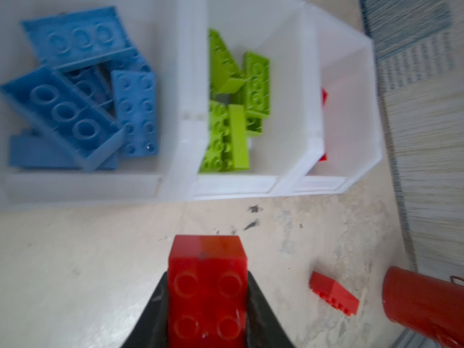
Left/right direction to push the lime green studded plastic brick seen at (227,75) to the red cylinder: right.
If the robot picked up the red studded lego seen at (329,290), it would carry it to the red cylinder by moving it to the right in the frame.
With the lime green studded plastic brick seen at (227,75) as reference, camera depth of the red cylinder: farther.
